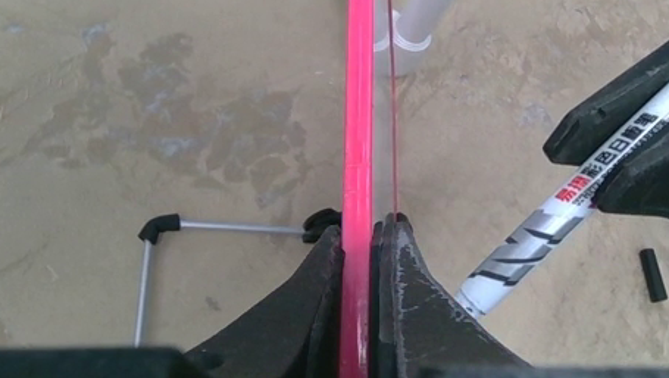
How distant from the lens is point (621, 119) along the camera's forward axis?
0.14 m

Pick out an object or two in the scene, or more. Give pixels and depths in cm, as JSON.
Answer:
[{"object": "white marker", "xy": [657, 109], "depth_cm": 13.6}]

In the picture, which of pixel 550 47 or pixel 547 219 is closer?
pixel 547 219

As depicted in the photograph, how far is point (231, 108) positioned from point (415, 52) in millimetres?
137

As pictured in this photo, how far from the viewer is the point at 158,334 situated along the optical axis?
38.7cm

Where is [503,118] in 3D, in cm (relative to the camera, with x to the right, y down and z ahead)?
(13.9, -5.8, 50.2)

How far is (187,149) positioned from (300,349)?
36.6 cm

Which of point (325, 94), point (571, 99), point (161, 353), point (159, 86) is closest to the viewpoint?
point (161, 353)

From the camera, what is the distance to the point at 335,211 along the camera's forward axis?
1.433ft

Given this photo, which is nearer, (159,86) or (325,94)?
(159,86)

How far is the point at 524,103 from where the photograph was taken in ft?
1.68

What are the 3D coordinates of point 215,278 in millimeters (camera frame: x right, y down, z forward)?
(-71, 54, 405)

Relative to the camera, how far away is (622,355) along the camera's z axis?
17.64 inches

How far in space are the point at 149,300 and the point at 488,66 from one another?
318 mm

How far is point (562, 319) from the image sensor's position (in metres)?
0.45

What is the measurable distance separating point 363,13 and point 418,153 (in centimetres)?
33.4

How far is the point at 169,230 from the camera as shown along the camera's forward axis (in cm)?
40.7

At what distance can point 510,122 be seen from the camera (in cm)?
50.3
